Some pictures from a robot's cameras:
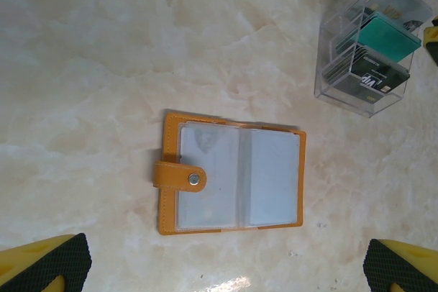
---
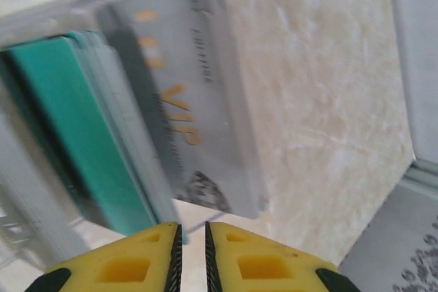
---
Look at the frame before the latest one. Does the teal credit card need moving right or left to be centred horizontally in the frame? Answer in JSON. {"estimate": "left"}
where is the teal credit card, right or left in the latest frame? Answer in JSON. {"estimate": "left"}
